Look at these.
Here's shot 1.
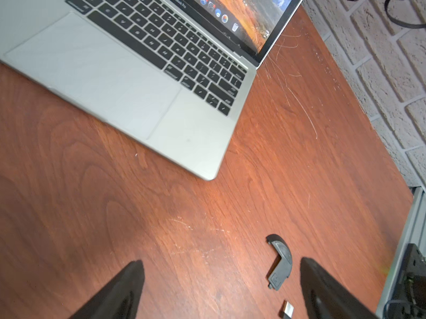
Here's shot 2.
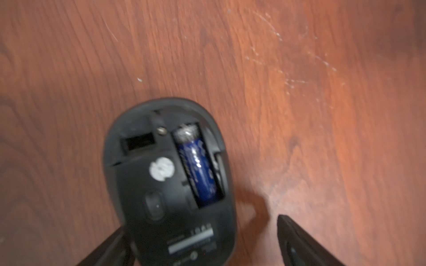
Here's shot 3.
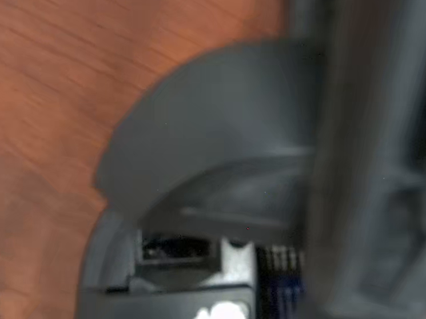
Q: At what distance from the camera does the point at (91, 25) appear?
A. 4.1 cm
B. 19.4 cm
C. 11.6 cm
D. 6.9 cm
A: C
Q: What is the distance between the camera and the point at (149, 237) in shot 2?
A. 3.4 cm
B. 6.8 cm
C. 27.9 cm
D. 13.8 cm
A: B
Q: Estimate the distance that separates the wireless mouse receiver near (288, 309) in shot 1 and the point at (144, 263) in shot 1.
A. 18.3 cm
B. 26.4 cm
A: A
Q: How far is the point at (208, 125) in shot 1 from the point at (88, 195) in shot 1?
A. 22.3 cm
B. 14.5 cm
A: B
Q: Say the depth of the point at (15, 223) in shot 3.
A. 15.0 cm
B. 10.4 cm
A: B
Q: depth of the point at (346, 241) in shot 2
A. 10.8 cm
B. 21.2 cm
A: A
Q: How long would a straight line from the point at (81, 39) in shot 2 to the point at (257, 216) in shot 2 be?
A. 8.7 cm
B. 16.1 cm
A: B
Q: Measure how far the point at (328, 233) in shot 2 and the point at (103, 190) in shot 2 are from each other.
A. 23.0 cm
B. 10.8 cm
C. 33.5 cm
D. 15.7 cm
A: D
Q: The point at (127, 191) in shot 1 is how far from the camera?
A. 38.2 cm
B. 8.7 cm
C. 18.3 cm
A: C
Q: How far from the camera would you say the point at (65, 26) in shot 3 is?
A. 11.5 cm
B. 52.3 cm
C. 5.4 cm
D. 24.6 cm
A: A
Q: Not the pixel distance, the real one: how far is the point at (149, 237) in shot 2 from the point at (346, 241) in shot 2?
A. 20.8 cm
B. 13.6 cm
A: B
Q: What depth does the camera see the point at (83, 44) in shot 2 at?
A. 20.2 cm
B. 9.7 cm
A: B
